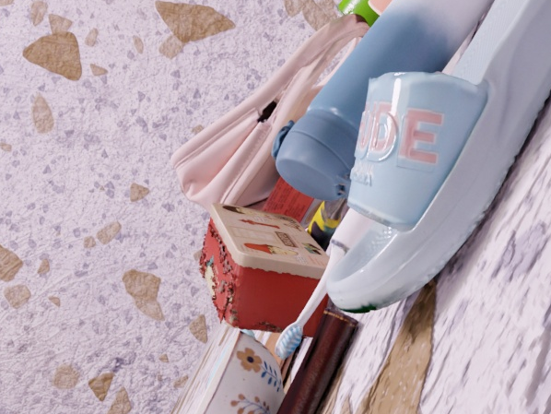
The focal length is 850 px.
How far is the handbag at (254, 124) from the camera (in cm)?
85.1
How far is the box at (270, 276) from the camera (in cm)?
72.4
